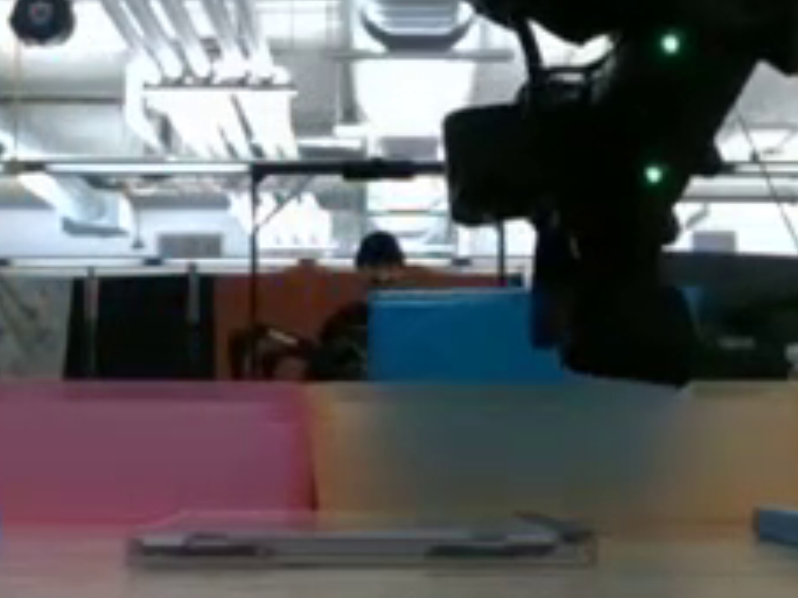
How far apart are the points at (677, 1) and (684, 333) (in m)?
0.13
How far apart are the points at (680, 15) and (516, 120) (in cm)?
9.3
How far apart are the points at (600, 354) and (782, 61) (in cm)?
13.4
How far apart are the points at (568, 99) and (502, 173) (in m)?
0.06
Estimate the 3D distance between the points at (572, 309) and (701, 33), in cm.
12.2
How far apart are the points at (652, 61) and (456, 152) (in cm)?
9.2
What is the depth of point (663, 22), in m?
0.45
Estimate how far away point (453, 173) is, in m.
0.49
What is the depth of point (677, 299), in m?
0.49
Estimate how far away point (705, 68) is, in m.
0.45
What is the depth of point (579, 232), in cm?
50.9
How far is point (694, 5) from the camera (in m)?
0.44
